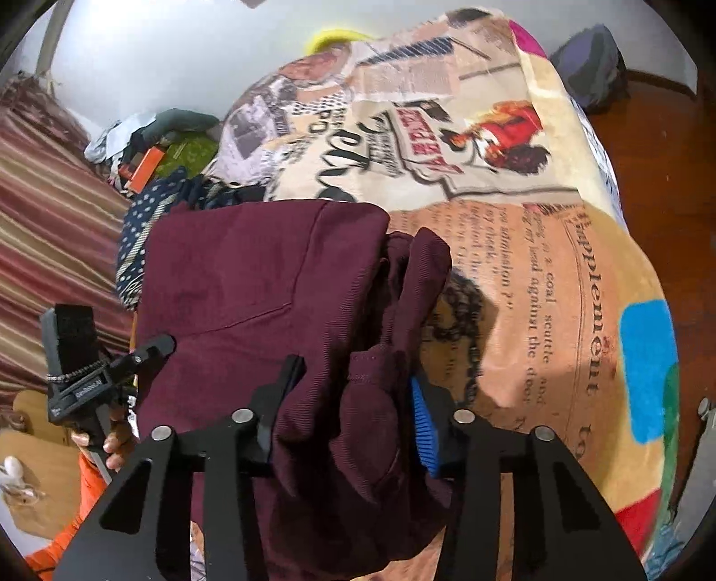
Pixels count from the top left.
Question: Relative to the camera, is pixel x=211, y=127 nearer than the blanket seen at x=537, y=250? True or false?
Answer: False.

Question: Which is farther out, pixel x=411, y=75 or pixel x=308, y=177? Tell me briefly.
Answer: Pixel x=411, y=75 is further.

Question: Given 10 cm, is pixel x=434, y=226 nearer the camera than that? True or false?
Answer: False.

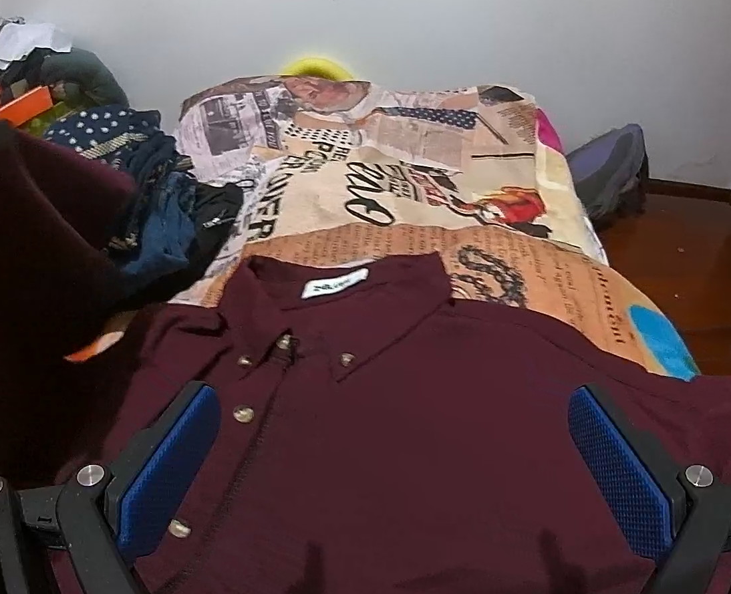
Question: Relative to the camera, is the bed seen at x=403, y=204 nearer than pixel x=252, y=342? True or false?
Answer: False.

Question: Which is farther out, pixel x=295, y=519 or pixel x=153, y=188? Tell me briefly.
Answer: Pixel x=153, y=188 is further.

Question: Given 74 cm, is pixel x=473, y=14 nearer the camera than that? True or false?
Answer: False.

